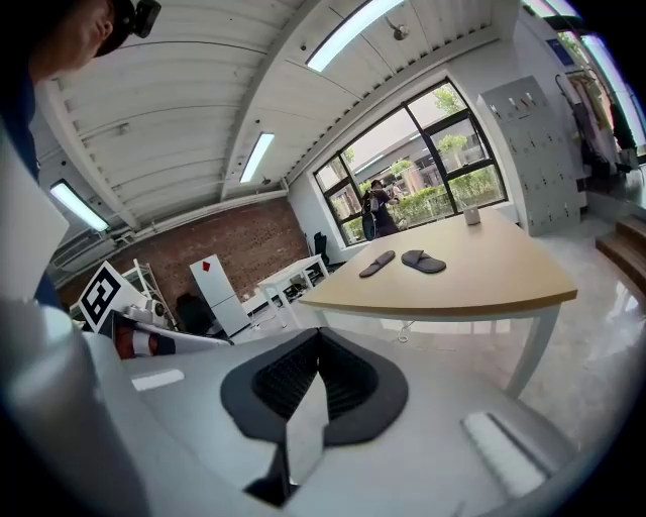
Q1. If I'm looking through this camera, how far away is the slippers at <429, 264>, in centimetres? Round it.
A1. 48cm.

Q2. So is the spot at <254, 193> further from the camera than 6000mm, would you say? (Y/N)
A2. N.

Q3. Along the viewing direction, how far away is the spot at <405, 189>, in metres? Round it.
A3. 2.51m.

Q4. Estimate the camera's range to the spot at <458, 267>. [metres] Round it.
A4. 0.38m.

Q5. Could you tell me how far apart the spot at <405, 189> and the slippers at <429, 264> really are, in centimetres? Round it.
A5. 266cm.

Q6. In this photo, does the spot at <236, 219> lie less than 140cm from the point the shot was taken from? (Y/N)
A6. N.

